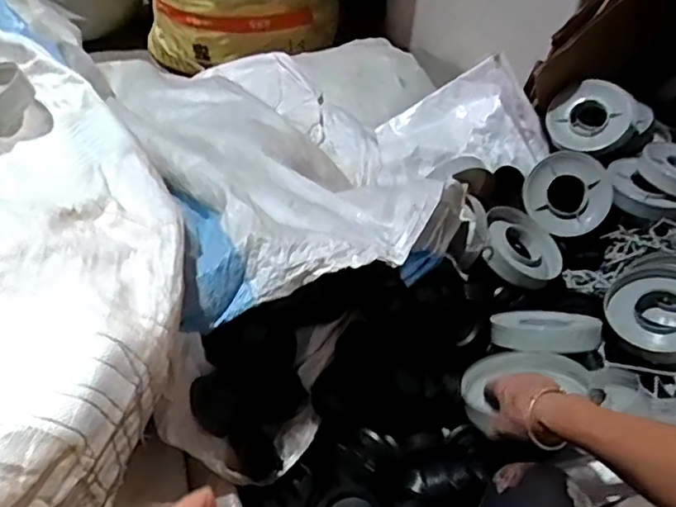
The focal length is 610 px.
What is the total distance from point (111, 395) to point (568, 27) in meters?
1.06

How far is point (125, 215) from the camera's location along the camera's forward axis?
22.90 inches

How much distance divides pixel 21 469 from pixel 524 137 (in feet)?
3.89

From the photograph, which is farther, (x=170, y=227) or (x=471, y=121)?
(x=471, y=121)

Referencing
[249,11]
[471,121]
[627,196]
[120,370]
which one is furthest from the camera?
[249,11]

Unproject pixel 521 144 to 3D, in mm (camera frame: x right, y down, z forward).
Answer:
(398, -237, 1313)

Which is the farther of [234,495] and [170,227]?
[234,495]

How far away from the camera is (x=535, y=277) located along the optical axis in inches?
41.42

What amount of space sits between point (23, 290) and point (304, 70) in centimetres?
117.7

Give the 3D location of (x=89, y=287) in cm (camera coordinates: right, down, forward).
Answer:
(-19.0, 2.6, 46.4)

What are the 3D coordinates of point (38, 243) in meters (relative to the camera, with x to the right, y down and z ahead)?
(-0.230, -0.008, 0.466)

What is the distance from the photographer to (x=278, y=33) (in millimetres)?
1916

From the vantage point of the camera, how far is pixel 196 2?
196.9 centimetres

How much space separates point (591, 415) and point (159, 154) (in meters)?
0.59

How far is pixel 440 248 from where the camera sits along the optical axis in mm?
985

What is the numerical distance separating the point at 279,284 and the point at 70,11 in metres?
2.28

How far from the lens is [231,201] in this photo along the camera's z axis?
2.169ft

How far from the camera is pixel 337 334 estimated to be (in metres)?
0.89

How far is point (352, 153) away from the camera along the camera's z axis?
1268 millimetres

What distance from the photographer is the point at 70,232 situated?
1.646ft

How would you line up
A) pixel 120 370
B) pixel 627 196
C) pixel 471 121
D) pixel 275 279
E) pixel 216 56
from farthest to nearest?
pixel 216 56 > pixel 471 121 > pixel 627 196 > pixel 275 279 > pixel 120 370

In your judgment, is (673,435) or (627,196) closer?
(673,435)

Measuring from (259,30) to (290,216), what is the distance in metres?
1.34
